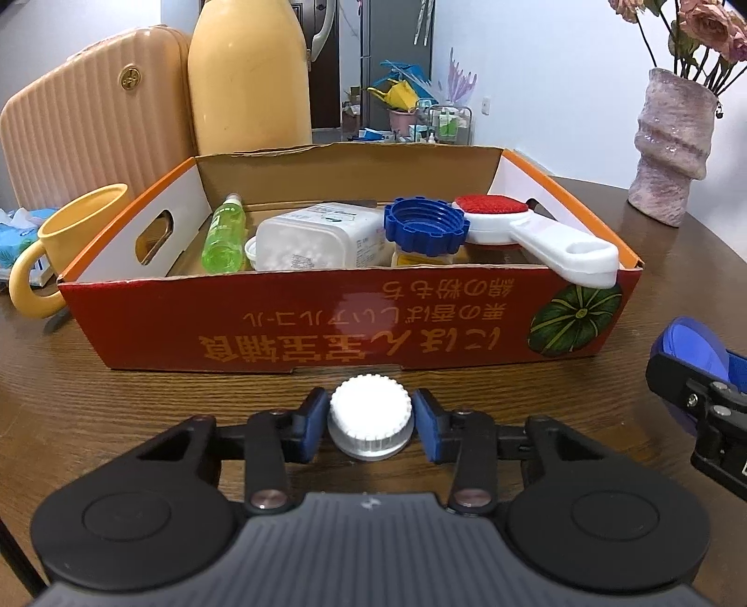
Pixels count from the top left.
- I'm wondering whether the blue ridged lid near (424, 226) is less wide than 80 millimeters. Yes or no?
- yes
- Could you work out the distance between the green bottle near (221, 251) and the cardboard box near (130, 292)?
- 107 millimeters
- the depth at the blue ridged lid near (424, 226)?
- 209 millimeters
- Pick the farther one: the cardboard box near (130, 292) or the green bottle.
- the green bottle
